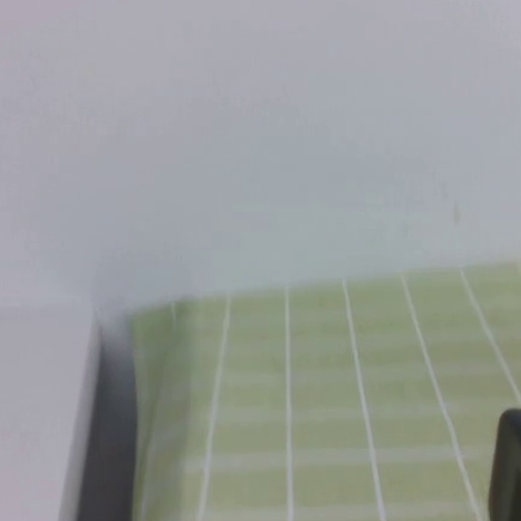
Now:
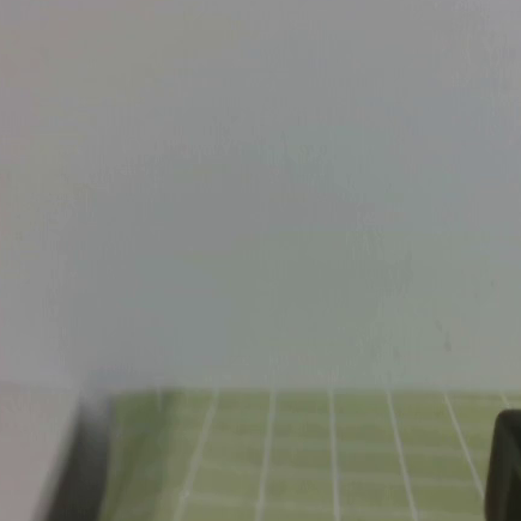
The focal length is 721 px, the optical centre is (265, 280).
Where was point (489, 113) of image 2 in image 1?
out of view
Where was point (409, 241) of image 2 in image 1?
[407, 111]
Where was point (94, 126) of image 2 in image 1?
[61, 24]
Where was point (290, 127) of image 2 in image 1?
[269, 0]
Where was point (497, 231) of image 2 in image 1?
[500, 89]
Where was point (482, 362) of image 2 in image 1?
[493, 229]
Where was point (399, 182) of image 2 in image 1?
[392, 48]
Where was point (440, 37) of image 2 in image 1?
out of view
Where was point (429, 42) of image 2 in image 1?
out of view
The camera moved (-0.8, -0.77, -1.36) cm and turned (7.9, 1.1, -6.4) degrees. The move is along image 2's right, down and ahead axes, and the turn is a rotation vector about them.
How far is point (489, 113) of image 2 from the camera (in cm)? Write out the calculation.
Same point in image 1: out of view, so can't triangulate
Depth by eye ≈ 54.9 cm
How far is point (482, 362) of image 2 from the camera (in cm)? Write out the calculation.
Same point in image 1: (493, 229)
Lens distortion: small
With the camera's turn undone = (493, 229) rotated by (-7.9, -1.1, 6.4) degrees = (477, 353)
Parallax in y = 353 − 362 = -9 px, too small to triangulate
Depth by eye ≈ 62.4 cm
